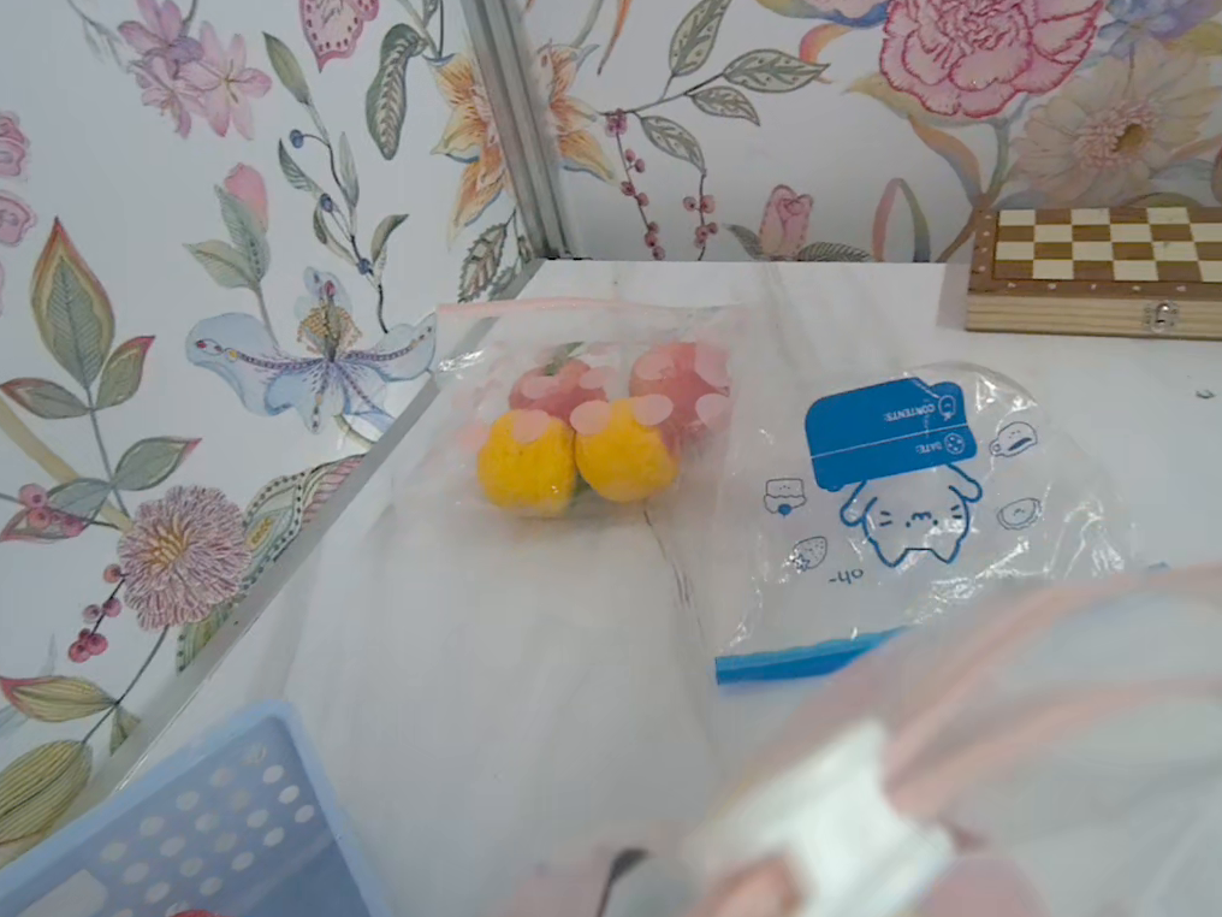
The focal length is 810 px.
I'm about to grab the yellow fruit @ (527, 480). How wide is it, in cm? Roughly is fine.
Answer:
The yellow fruit @ (527, 480): about 6 cm.
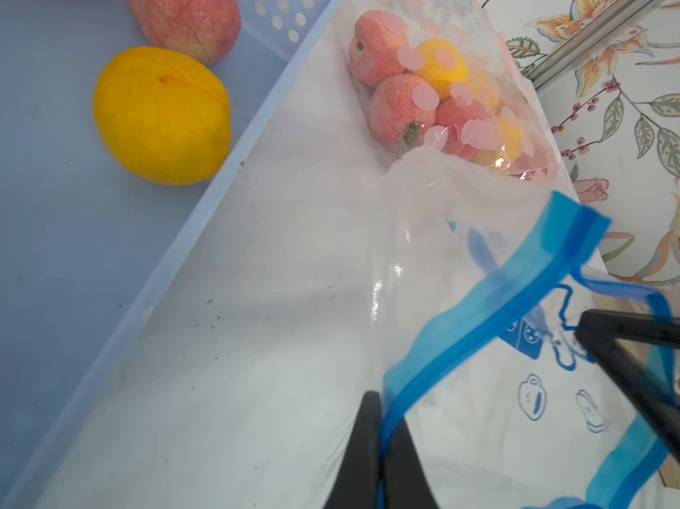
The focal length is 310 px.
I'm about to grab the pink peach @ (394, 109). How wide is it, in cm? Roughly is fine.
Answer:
The pink peach @ (394, 109): about 6 cm.
